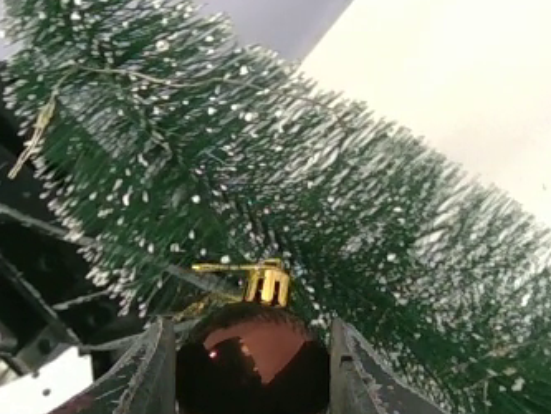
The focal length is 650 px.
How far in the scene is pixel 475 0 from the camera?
1.783ft

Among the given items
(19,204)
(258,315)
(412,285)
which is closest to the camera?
(258,315)

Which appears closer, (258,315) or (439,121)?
(258,315)

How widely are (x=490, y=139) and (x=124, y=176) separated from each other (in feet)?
1.256

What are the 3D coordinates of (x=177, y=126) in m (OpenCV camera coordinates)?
(-0.024, -0.019, 0.159)

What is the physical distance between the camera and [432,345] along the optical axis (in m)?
0.188

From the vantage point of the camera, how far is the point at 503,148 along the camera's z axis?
18.69 inches

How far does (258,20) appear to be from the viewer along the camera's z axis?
69.7 centimetres

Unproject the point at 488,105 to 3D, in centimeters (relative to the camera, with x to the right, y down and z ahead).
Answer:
(16.2, -7.7, 49.7)

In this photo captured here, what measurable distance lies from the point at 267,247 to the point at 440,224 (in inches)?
2.08

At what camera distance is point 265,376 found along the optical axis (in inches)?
5.27

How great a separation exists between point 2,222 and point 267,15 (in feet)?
1.731

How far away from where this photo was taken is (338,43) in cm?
63.7

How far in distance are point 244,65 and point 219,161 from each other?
25 millimetres

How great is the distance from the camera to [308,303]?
0.582 feet

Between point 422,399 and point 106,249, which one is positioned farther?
point 106,249

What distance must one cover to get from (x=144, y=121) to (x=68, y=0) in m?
0.033

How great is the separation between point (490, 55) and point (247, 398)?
0.447 meters

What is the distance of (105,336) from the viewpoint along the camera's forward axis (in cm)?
24.2

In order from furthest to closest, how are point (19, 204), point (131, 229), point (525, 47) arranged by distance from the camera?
point (525, 47) → point (19, 204) → point (131, 229)

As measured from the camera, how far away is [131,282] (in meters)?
0.168

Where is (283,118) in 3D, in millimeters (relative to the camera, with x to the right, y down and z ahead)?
(2, -22, 165)

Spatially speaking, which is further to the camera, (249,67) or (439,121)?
(439,121)
